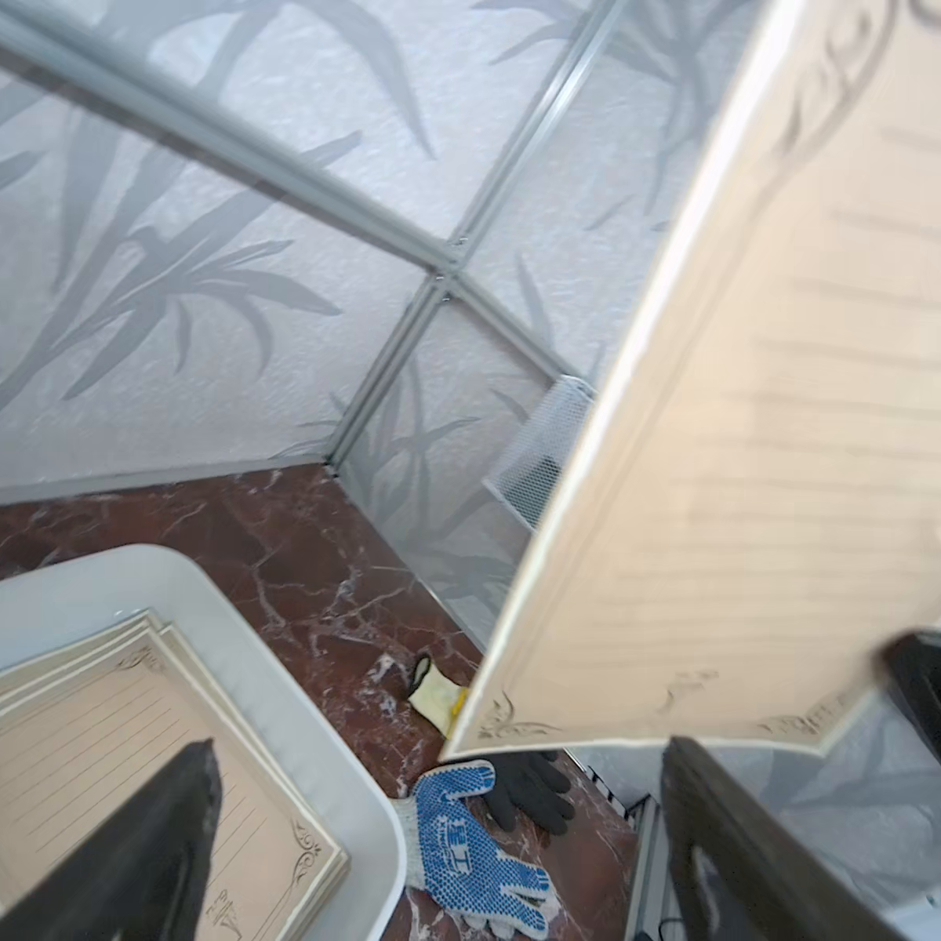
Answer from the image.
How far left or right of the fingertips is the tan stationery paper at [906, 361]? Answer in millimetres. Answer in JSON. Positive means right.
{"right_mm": 118}
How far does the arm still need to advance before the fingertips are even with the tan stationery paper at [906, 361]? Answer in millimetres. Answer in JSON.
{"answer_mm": 68}
